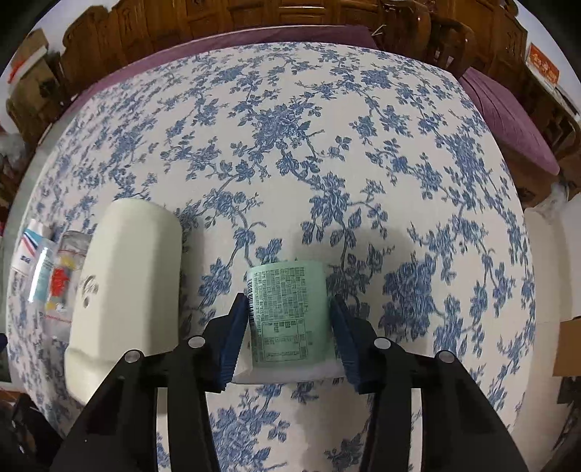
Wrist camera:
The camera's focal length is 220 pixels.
How far is the spot at pixel (256, 339) from me, looking through this camera in meters? Digits only.
Answer: 0.102
Tell me if the spot at pixel (322, 109) is farther away than the spot at pixel (167, 366).
Answer: yes
How do the spot at pixel (295, 221) and the spot at pixel (389, 85) compare, which is closer to the camera?
Answer: spot at pixel (295, 221)
please estimate depth for the spot at pixel (120, 313)
(in meters) Digits only.
Answer: 0.090
